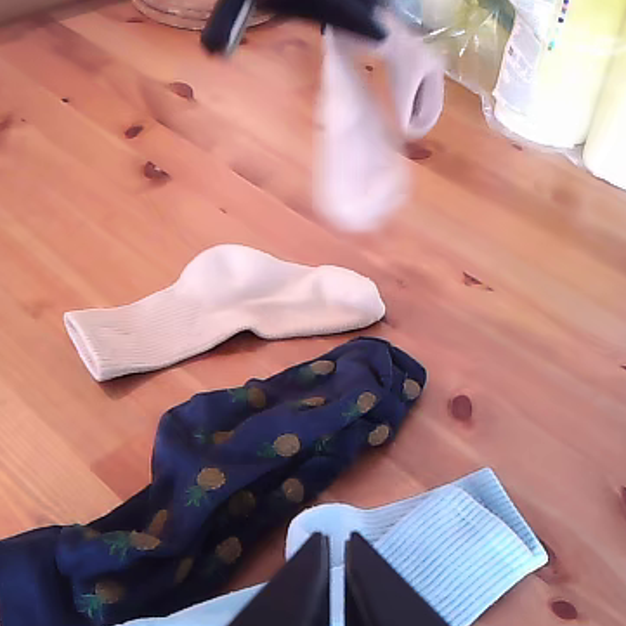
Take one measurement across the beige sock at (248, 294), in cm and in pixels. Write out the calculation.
True size ≈ 20.5 cm
Opposite edges: (68, 332), (354, 273)
Size in the image = √((354 - 68)² + (332 - 273)²) = 292 px
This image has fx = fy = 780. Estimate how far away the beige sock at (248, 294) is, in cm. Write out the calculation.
Depth = focal length × true size / size in the image = 780 × 20.5 / 292 = 54.8 cm
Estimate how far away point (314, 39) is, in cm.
89.0
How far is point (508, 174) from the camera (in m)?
0.725
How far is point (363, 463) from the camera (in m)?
0.488
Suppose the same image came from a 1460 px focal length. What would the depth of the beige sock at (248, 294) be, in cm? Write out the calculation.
Depth = focal length × true size / size in the image = 1460 × 20.5 / 292 = 102.5 cm
